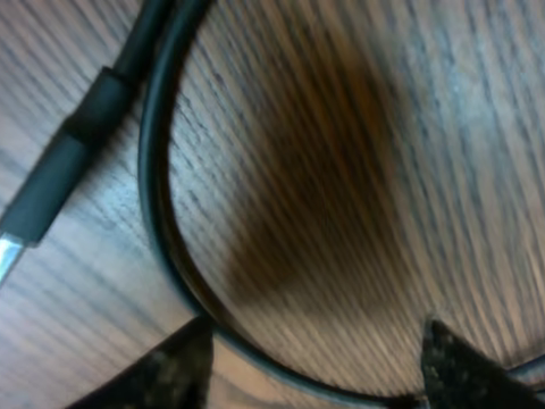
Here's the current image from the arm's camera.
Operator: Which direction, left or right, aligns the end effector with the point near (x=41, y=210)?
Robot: Left!
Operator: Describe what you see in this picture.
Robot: A black cable with a black connector that has a metal tip lies in a curve on a brown wood-grain surface, with dark, blurry gripper fingers at the bottom edge.
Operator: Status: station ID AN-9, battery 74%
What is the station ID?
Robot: The station ID is AN-9.
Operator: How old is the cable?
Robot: Can't tell from the photo.
